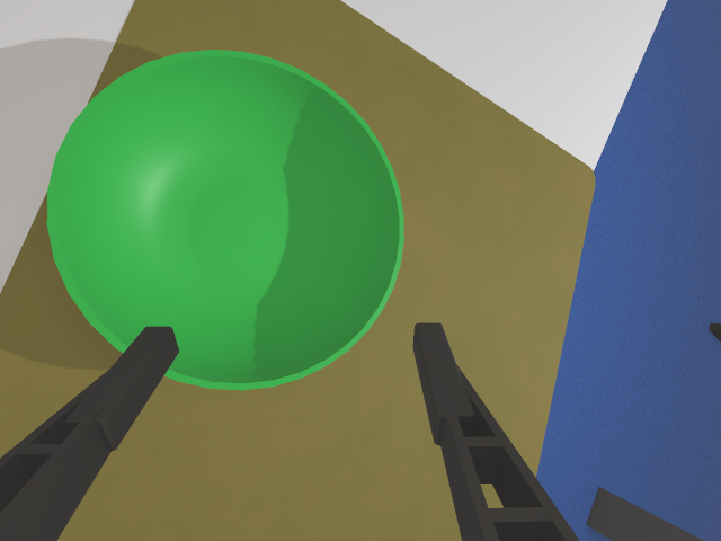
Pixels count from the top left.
Input: Please compare the bowl at column 227, row 216 and the point at column 398, row 65 and say which is nearer to the camera.
Output: bowl at column 227, row 216
Input: Tell me if the point at column 559, row 500 is beyond 3000 mm from the camera. Answer yes or no.
Output: no
Input: Does the point at column 1, row 145 lie beyond 300 mm of the camera? Answer yes or no.
Output: no
Input: please estimate depth for the point at column 693, row 16
Measure in mm. Leave out the unit.
Output: 1865
Input: Compute the depth of the point at column 151, row 148 in camera coordinates. Measure in mm. Leave out the unit.
Output: 176
Input: Can you tell how far the point at column 683, row 98 is from the camera, in mm? Leave out the unit.
Output: 1804
Input: depth from camera for the point at column 44, row 193
Measure in mm. Leave out the unit.
Output: 173
